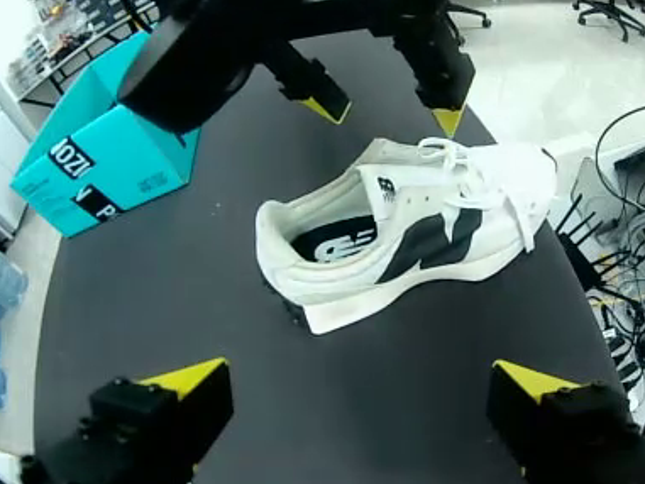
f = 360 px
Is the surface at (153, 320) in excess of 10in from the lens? yes
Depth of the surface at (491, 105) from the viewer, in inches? 59.0in
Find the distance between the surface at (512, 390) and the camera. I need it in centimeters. 8.3cm
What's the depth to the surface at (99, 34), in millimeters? 2055mm
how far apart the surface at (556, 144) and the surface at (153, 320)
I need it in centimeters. 159.6cm
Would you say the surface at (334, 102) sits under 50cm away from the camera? yes
